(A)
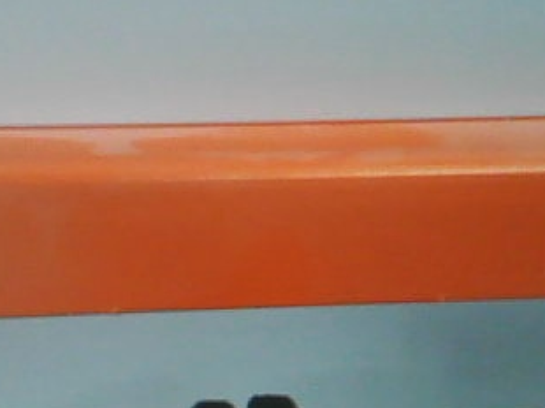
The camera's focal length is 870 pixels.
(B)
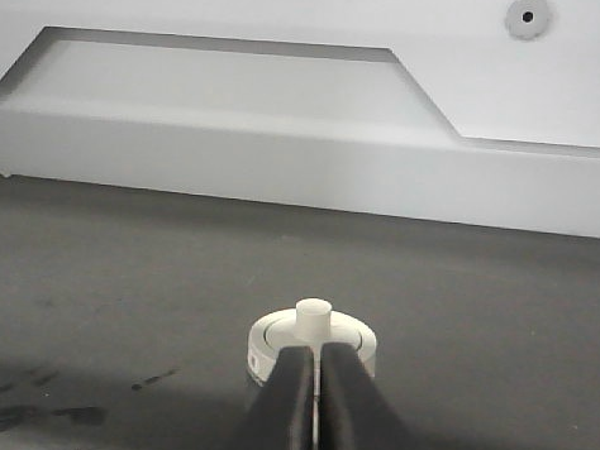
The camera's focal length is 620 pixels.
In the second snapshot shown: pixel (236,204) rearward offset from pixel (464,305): 0.311 m.
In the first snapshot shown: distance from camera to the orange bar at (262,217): 0.128 m.
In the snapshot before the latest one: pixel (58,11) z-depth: 0.131 m.
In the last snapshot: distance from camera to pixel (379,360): 0.533 m.
